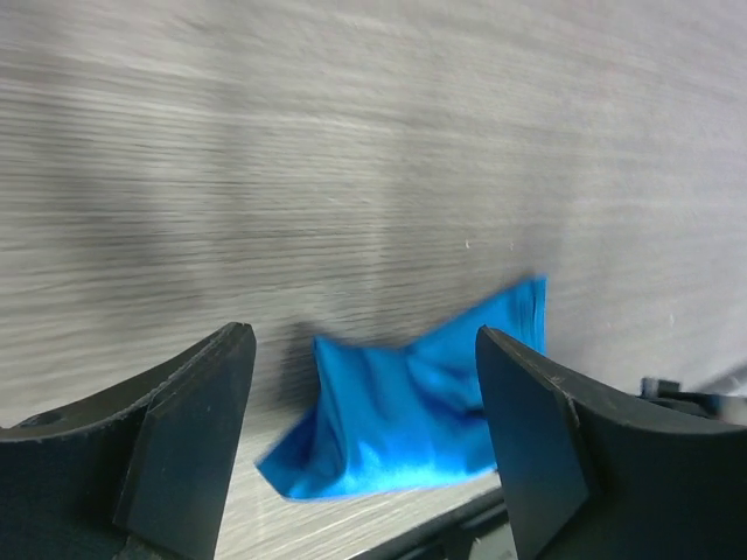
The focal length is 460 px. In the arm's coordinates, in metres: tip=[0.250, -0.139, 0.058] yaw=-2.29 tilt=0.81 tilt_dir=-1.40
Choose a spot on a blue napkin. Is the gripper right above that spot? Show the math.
Blue napkin: at (395, 422)
Where the gripper would land: (301, 301)
Gap right in the image ≈ 0.023 m
Gap up in the image ≈ -0.045 m
Image right, in the arm's axes = (cos(yaw), sin(yaw)) = (cos(-2.29), sin(-2.29)) = (-0.659, -0.752)
Image up, in the arm's axes = (-sin(yaw), cos(yaw)) = (0.752, -0.659)
Move = gap right · image right + gap up · image up = 0.023 · (-0.659, -0.752) + (-0.045) · (0.752, -0.659) = (-0.049, 0.012) m
Goal = tip + move = (0.250, -0.139) + (-0.049, 0.012) = (0.201, -0.127) m
Length of the move = √((-0.049)² + 0.012²) = 0.050 m
Lined up (within 0.02 m)? 0.050 ≥ 0.02, so no
